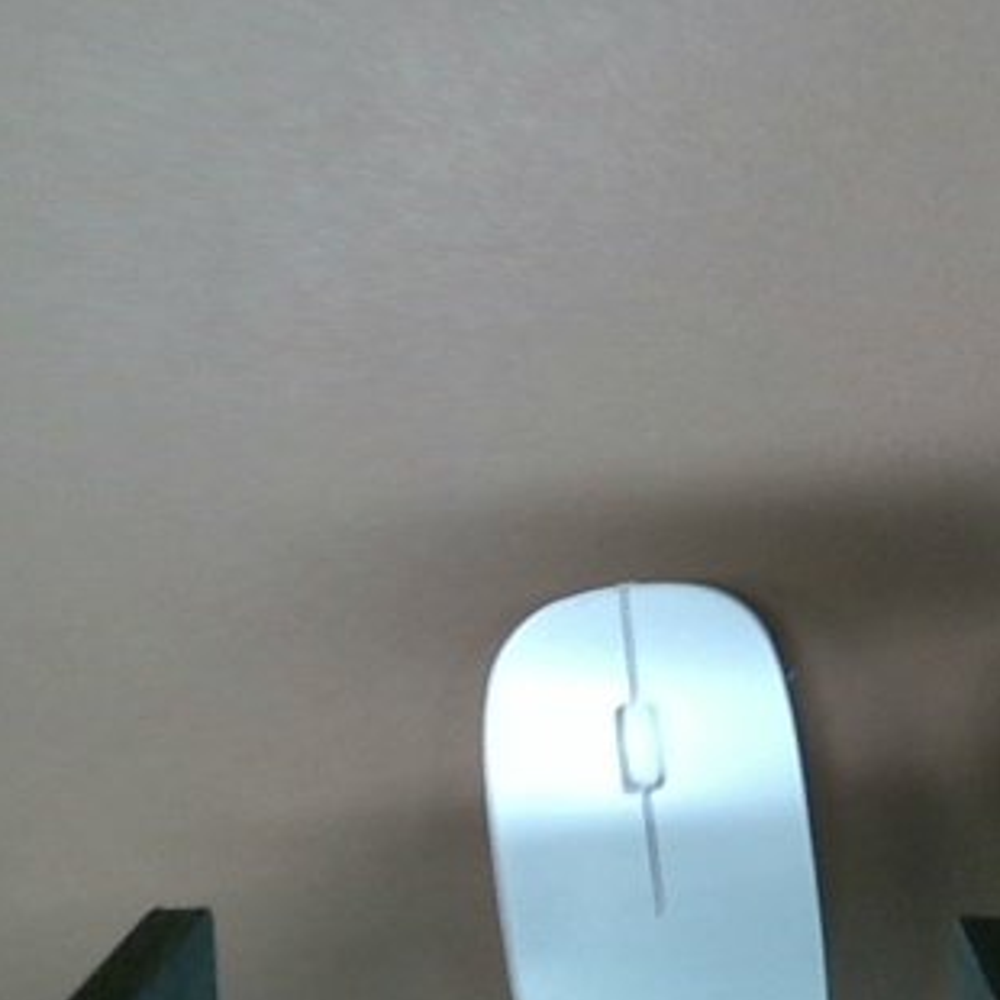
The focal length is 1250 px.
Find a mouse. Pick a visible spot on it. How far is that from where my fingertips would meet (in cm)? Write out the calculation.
Where the fingertips would meet: at (586, 944), depth ≈ 16.4 cm
Mouse: at (643, 779), depth ≈ 23.0 cm
Forward = object depth - fingertip depth = 23.0 - 16.4 = 6.6 cm
Right of the fingertips ≈ 0.6 cm
Down from the fingertips ≈ -0.6 cm
Distance = √(forward² + right² + down²) = √(6.6² + 0.6² + (-0.6)²) = 6.7 cm
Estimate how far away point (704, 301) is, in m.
0.24
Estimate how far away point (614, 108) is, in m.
0.23
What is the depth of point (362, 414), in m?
0.24
